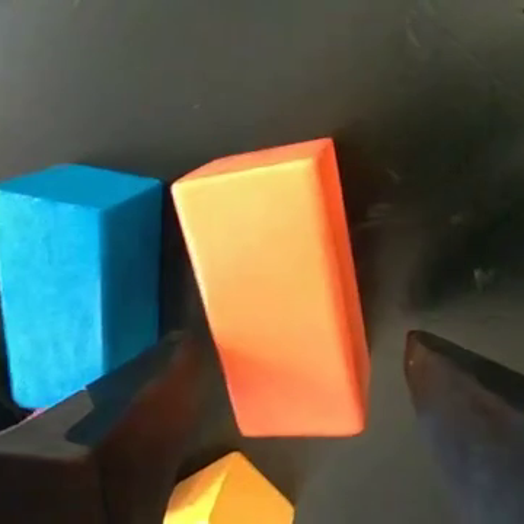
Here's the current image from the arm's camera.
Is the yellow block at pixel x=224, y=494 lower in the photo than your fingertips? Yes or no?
Yes

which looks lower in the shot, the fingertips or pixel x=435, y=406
Pixel x=435, y=406

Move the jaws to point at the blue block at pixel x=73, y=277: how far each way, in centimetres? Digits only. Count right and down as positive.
(-4.9, -1.9)

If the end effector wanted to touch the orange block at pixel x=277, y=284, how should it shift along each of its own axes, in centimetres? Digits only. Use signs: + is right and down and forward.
(-0.7, -2.3, -1.8)

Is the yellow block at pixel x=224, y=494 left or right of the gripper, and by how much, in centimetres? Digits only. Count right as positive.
-2.0

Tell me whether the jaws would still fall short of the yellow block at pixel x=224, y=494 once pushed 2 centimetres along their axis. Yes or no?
No

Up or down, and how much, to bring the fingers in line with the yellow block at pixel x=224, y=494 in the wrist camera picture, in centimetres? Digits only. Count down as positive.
5.1

